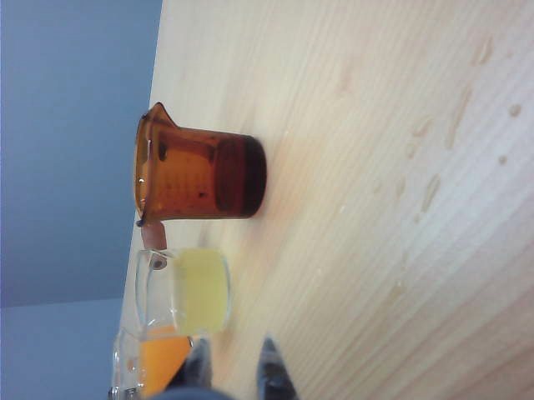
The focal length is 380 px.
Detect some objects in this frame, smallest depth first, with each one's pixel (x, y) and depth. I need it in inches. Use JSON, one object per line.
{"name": "reddish brown object", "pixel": [180, 172], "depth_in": 7.3}
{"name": "glass with yellow liquid", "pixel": [185, 292], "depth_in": 9.5}
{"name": "reddish brown object", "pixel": [153, 235], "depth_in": 11.9}

